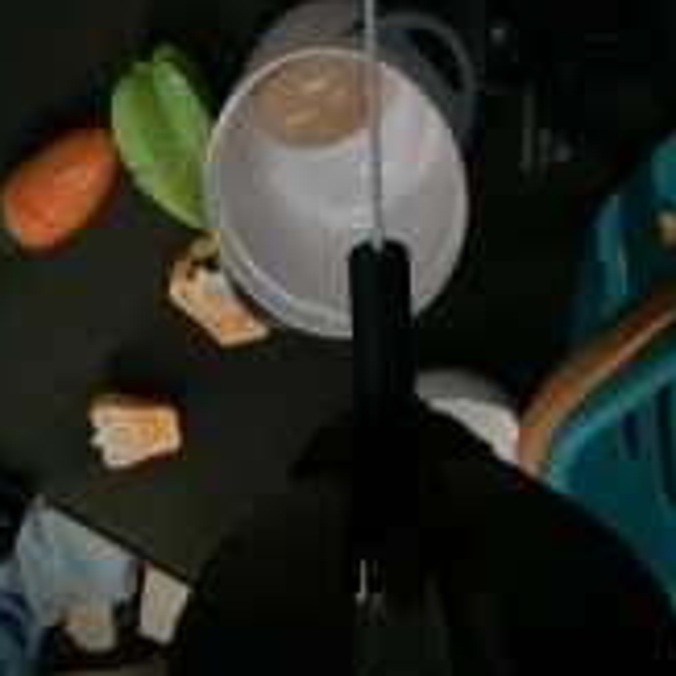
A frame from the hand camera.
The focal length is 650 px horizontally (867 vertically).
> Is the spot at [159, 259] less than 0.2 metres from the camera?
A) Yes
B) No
B
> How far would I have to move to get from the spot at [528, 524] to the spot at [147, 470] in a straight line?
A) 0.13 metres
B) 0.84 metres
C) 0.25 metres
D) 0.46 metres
D
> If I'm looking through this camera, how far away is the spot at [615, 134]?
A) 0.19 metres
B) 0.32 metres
B
